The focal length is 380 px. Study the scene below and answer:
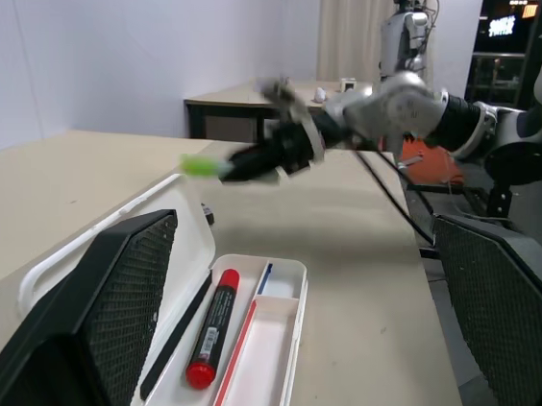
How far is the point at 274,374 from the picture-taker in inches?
9.53

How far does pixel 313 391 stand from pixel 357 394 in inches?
1.09

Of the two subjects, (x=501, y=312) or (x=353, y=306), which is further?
(x=353, y=306)

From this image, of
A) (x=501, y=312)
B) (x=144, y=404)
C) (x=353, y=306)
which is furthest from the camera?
(x=353, y=306)

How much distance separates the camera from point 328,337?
0.914 feet

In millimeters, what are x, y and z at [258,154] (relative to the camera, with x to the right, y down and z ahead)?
(-13, -49, 382)

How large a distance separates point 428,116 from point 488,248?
339 millimetres

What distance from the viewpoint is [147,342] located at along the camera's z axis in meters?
0.08

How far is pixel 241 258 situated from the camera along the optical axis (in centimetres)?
35.7

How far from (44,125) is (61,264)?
74.1cm

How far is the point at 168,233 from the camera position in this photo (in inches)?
3.81

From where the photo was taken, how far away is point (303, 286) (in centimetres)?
31.6

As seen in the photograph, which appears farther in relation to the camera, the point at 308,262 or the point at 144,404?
the point at 308,262

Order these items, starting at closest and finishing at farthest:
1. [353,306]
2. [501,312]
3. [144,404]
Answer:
1. [501,312]
2. [144,404]
3. [353,306]

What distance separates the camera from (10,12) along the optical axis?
70.9cm

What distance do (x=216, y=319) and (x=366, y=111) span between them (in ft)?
0.84

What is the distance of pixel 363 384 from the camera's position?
0.789 feet

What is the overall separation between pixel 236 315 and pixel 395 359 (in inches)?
4.73

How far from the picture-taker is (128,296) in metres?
0.07

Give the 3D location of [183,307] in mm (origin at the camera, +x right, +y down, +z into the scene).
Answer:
(-69, 83, 300)

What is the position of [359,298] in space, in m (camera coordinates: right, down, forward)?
(0.077, 0.083, 0.328)

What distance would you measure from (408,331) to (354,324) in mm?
42

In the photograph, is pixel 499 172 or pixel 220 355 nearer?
pixel 220 355
